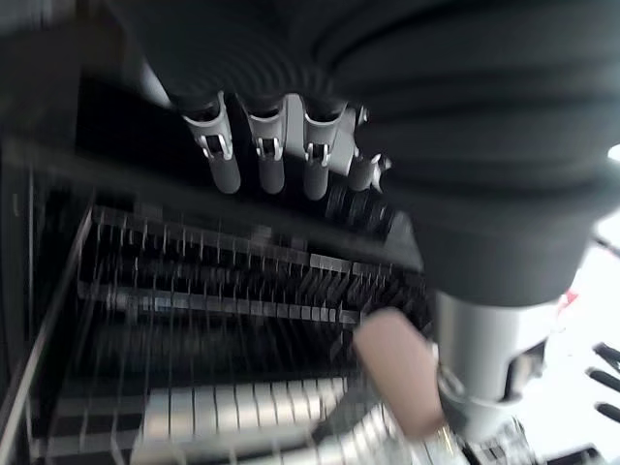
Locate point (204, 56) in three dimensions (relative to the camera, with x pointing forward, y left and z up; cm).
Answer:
(6.8, 2.5, 4.4)

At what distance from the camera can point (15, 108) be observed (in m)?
0.162

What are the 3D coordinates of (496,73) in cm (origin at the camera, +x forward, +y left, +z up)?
(4.1, -2.5, 2.4)

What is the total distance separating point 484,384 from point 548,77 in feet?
0.236

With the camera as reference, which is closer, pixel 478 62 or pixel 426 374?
pixel 478 62

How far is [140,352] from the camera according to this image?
0.326 metres

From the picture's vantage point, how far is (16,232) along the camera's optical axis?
206 millimetres

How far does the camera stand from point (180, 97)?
96 mm

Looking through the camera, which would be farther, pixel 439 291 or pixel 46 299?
pixel 46 299

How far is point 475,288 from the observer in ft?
0.209

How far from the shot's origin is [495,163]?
4.8cm

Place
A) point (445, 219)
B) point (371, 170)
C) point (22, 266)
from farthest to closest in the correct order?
point (22, 266), point (371, 170), point (445, 219)

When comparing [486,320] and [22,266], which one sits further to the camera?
[22,266]

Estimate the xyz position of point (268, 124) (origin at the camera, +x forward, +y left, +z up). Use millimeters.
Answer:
(137, 21, 57)

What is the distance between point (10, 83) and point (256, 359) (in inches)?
13.79

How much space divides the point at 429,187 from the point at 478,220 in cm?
1.0

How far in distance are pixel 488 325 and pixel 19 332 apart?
0.342 metres

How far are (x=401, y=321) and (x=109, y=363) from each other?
12.86 inches

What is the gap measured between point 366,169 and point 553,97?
118 millimetres

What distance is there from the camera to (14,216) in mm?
199

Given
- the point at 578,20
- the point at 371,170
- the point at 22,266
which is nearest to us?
the point at 578,20

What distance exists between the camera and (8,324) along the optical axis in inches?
9.51

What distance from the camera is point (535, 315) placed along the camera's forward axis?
0.065 m
